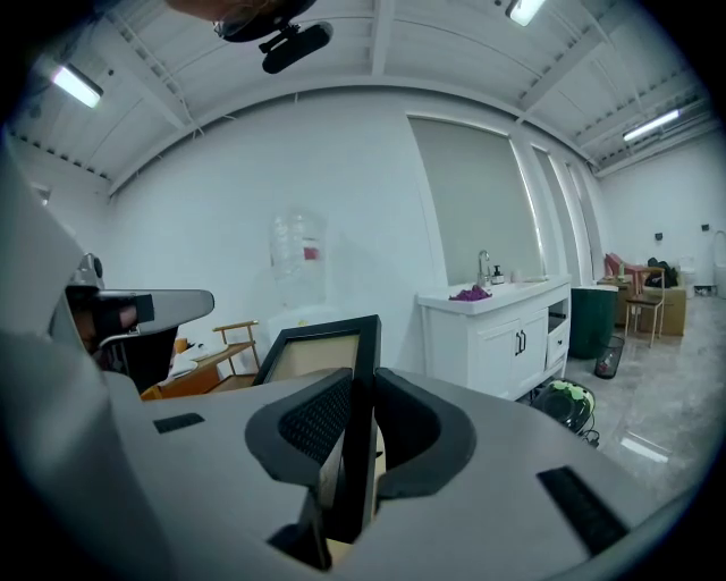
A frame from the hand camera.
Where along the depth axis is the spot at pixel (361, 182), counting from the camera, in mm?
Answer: The depth is 1089 mm.
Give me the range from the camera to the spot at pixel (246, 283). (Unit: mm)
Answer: It's roughly 1041 mm from the lens.
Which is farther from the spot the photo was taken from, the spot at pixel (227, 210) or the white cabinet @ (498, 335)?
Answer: The more distant is the spot at pixel (227, 210).
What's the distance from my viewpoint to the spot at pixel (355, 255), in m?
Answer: I'd say 1.076 m.
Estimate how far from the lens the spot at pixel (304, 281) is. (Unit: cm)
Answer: The depth is 72.4 cm.
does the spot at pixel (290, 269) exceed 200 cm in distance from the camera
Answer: Nope
